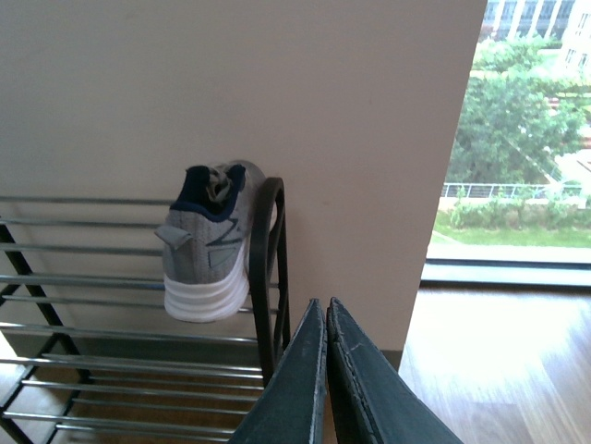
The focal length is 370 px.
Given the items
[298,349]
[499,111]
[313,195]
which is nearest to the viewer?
[298,349]

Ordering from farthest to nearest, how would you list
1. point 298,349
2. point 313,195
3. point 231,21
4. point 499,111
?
1. point 499,111
2. point 313,195
3. point 231,21
4. point 298,349

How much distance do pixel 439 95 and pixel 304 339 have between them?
0.493 m

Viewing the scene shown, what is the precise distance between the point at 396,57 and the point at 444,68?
65 millimetres

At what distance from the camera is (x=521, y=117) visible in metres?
1.040

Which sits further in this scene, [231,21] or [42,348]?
[42,348]

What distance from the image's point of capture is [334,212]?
22.89 inches

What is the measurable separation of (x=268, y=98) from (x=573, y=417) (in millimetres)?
985

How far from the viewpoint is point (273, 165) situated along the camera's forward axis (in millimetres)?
543

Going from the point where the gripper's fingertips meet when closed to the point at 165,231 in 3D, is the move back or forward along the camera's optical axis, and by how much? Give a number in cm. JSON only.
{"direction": "forward", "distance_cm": 20.1}

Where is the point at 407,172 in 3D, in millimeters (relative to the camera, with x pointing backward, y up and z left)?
(-549, 81, -167)

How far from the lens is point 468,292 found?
1.222 metres

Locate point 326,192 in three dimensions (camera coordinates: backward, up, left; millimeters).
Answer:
(-565, 51, -47)

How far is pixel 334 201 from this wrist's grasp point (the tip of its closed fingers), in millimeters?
479

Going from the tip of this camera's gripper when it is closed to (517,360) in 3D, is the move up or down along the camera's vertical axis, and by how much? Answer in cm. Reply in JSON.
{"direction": "down", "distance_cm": 34.0}

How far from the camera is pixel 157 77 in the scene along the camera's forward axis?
18.96 inches

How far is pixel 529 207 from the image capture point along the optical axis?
1.208 meters

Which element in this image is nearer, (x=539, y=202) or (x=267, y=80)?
(x=267, y=80)

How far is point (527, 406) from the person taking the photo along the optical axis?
86.6cm

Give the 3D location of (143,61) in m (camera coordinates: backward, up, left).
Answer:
(-0.471, 0.213, 0.197)

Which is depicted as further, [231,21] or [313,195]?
[313,195]

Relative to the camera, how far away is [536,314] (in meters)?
1.136

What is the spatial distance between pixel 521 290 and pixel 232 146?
45.17 inches

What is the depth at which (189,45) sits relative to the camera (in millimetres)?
460

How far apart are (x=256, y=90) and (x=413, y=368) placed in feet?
2.630

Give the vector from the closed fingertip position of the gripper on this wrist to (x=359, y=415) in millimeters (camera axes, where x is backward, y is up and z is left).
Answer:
(35, -12, -4)

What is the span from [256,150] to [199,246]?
250mm
